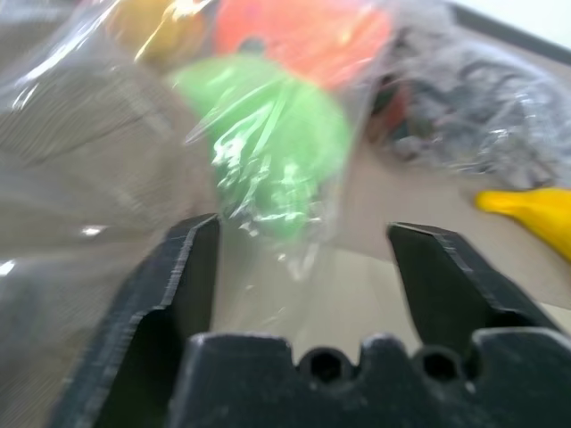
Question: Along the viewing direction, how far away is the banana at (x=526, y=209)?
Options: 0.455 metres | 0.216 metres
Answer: 0.216 metres

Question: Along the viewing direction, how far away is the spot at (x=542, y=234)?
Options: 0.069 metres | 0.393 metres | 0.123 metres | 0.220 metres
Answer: 0.220 metres

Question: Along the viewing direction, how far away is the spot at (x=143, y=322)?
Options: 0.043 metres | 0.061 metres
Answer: 0.061 metres

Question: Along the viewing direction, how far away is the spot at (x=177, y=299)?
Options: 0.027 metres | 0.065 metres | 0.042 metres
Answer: 0.065 metres

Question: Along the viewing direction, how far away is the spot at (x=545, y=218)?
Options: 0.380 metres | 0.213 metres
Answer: 0.213 metres

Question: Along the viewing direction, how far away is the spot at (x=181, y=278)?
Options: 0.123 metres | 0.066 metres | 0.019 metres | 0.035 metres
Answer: 0.066 metres

